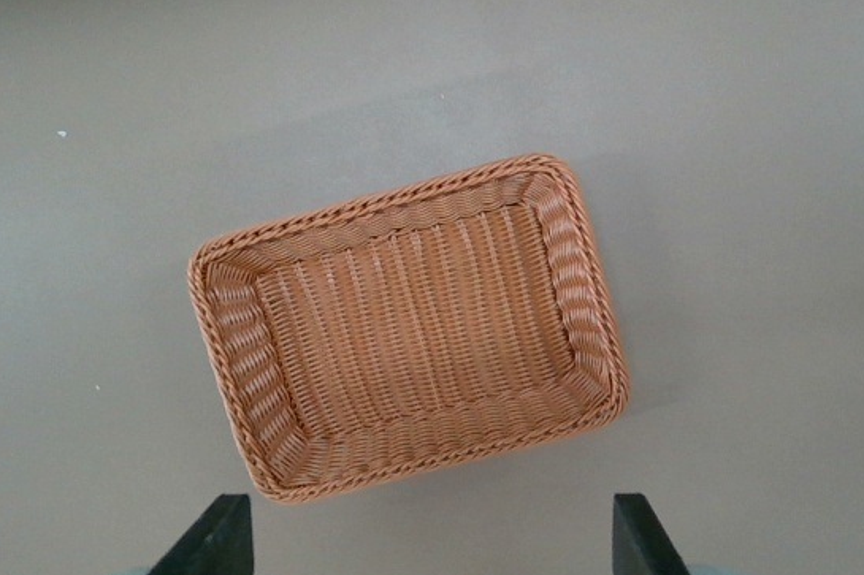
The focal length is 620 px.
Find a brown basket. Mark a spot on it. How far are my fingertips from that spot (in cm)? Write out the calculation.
Where the fingertips would meet: at (434, 508), depth ≈ 16.4 cm
Brown basket: at (424, 325), depth ≈ 58.0 cm
Ahead = object depth - fingertip depth = 58.0 - 16.4 = 41.6 cm
Right of the fingertips ≈ -3.5 cm
Down from the fingertips ≈ -1.6 cm
Distance = sqrt(ahead^2 + right^2 + down^2) = sqrt(41.6^2 + (-3.5)^2 + (-1.6)^2) = 41.8 cm
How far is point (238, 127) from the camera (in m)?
0.566
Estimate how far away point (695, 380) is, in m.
0.590
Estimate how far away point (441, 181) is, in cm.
51.2
